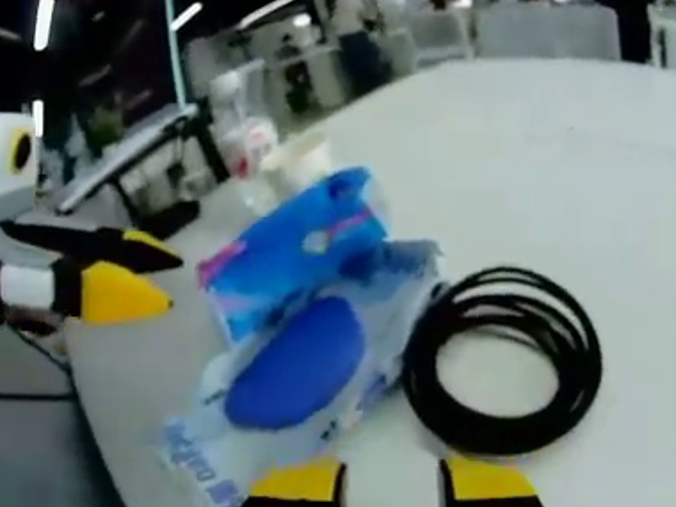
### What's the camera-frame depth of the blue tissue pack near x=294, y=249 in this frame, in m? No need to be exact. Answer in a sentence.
The distance from the camera to the blue tissue pack near x=294, y=249 is 0.24 m.

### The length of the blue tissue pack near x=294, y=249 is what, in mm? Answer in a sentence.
At full length, the blue tissue pack near x=294, y=249 measures close to 133 mm.

